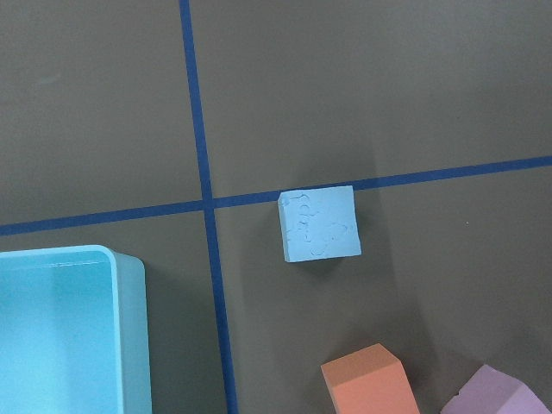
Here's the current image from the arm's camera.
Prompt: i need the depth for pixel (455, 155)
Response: about 40.3 centimetres

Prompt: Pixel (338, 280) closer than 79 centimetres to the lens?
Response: yes

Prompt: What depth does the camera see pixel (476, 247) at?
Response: about 39.4 centimetres

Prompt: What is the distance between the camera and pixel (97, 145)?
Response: about 38.8 centimetres

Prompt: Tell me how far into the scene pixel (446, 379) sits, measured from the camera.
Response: about 37.9 centimetres

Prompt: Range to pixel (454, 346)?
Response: about 38.3 centimetres

